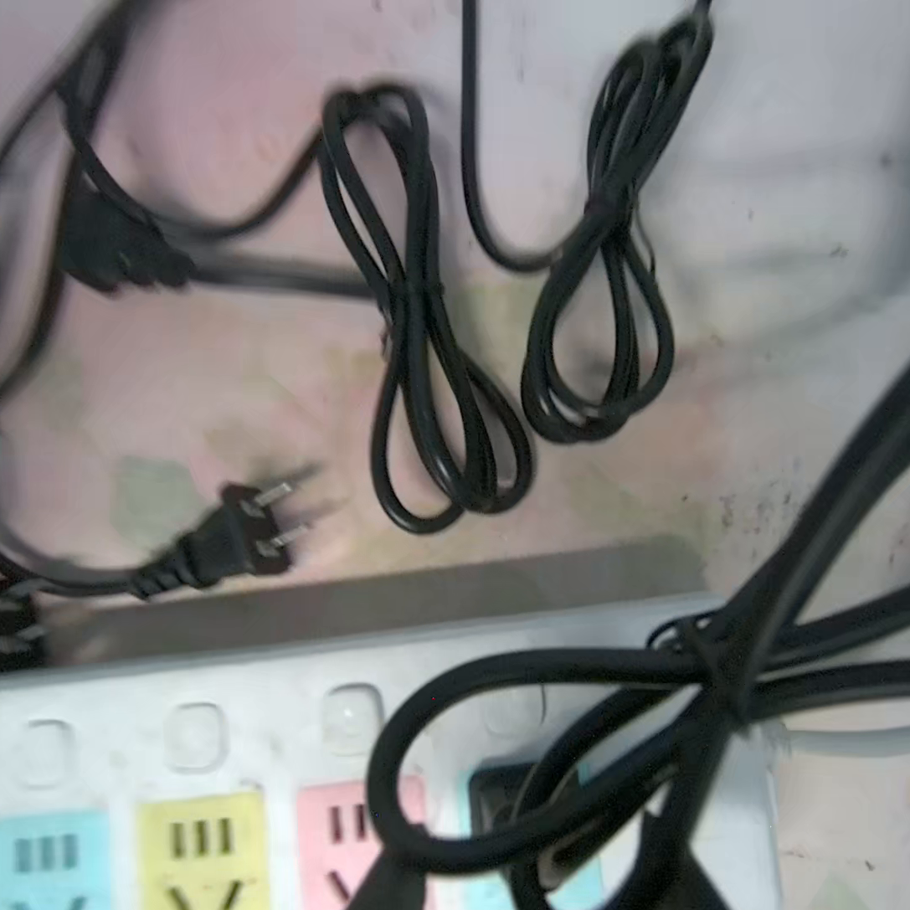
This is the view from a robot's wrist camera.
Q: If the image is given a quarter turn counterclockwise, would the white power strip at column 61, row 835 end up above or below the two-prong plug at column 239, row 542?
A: below
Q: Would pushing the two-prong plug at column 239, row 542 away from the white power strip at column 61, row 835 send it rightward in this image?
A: yes
